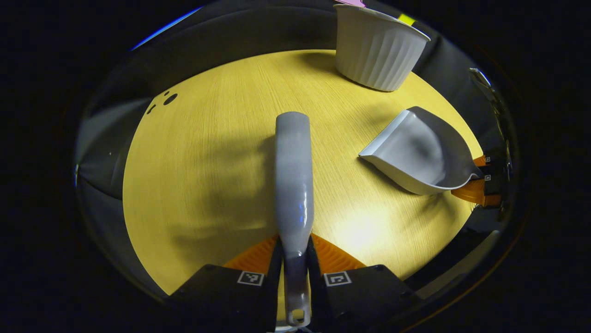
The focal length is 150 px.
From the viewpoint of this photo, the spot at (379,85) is 20 centimetres away.
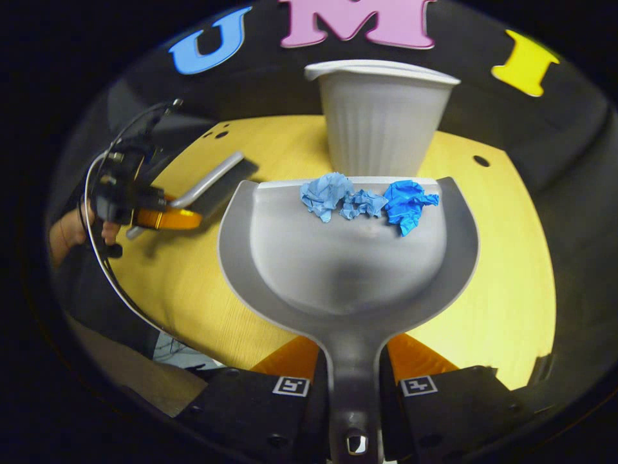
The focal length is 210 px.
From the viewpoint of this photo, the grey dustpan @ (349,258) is 17 centimetres away.
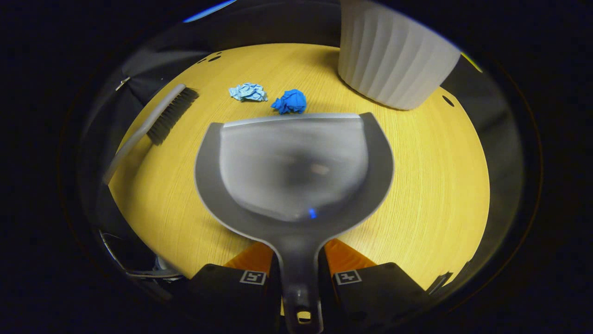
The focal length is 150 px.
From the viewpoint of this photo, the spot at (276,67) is 26 centimetres away.
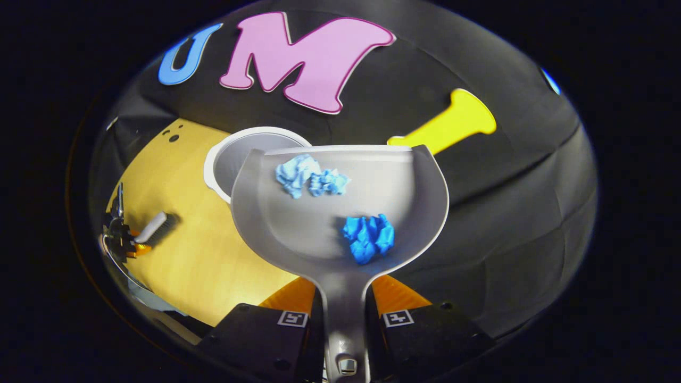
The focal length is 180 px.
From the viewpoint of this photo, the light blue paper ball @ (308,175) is 18 centimetres away.
